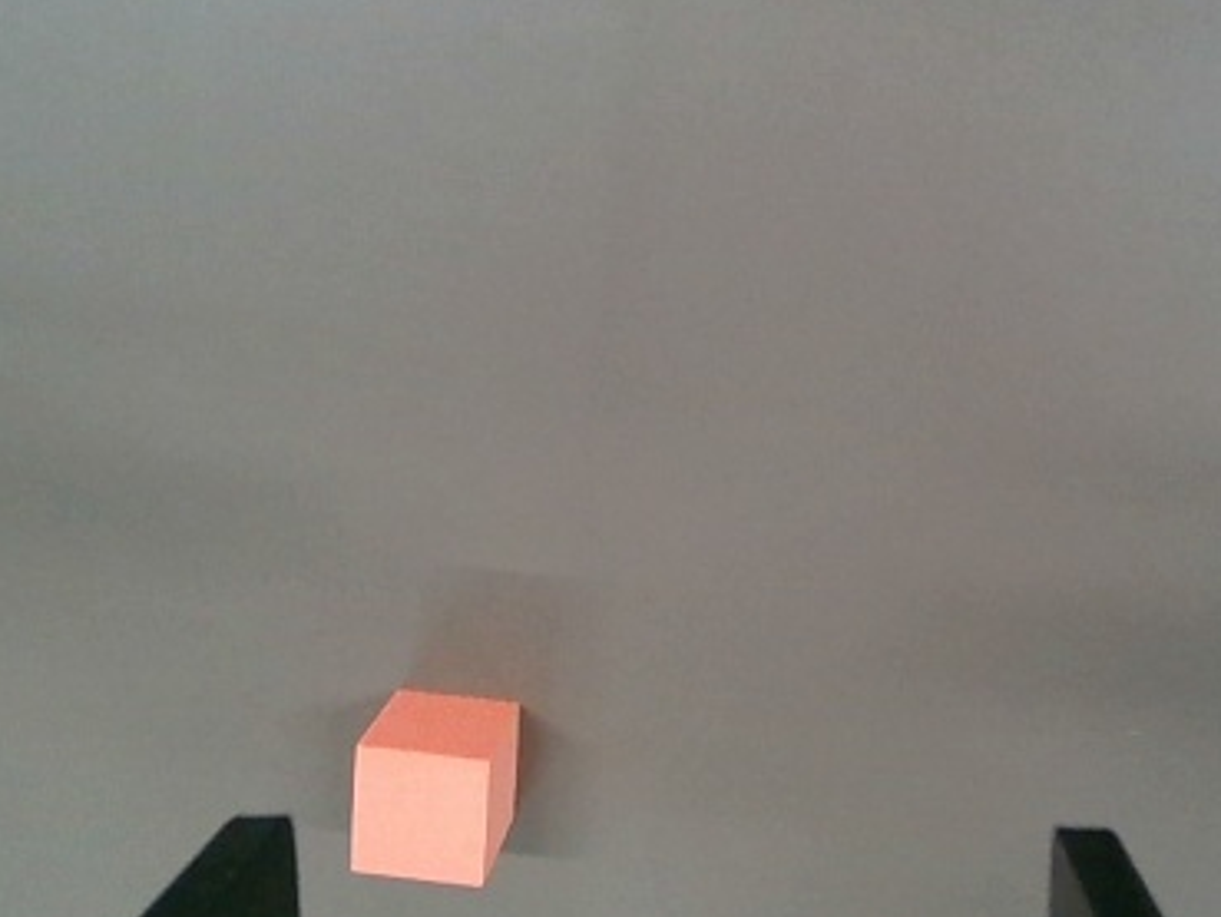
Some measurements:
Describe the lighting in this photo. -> Soft and diffuse, with faint shadows.
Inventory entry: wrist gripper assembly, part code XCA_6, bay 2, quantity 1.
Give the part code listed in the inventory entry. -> The part code listed is XCA_6.
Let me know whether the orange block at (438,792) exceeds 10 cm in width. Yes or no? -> No
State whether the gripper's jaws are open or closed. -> The gripper's jaws are open, with a wide gap between them.
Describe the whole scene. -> A single orange-pink block rests on a plain grey surface, toward the lower left of the view. Two dark gripper fingers show at the bottom edge, one on each side. The rest of the surface is mostly empty, with soft shadows.
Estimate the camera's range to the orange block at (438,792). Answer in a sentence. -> The photo places the orange block at (438,792) at a depth of 56.3 cm.
